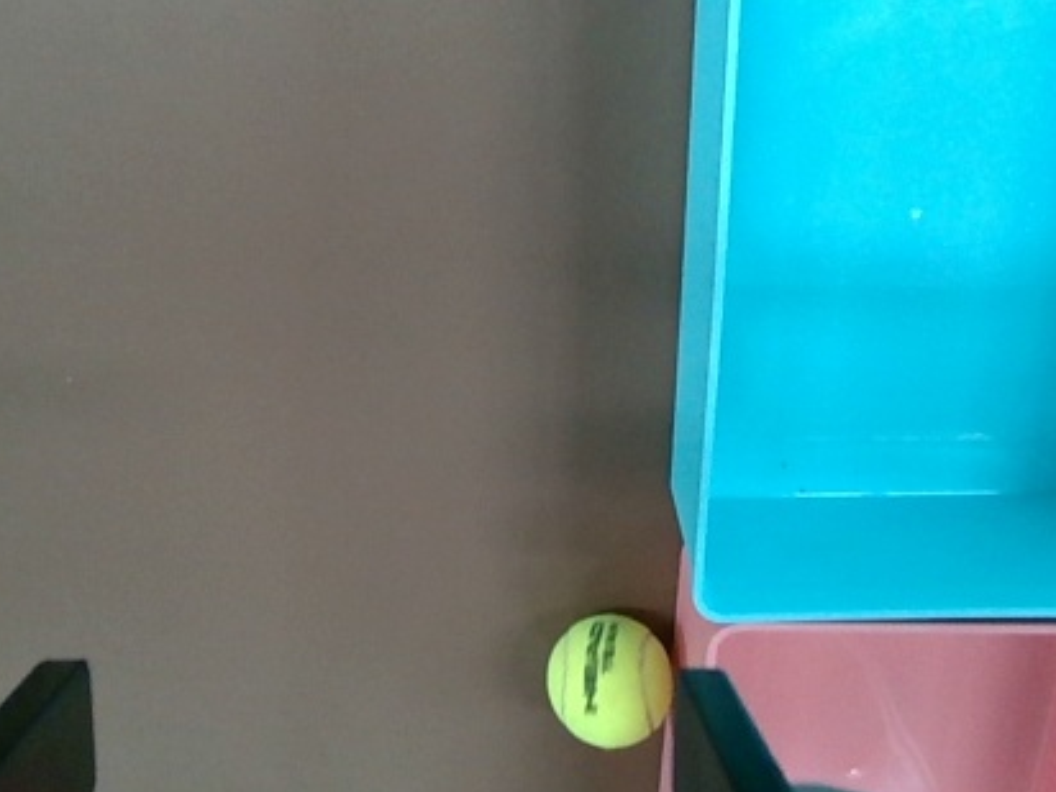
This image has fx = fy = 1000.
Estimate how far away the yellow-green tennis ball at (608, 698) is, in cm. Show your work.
True size ≈ 7.1 cm
Opposite edges: (608, 613), (608, 749)
Size in pixels = 749 - 613 = 136 px
Distance = focal length × true size / size in pixels = 1000 × 7.1 / 136 = 52.2 cm
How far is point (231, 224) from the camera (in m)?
0.491
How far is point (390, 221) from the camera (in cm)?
49.0
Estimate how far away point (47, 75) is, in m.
0.472
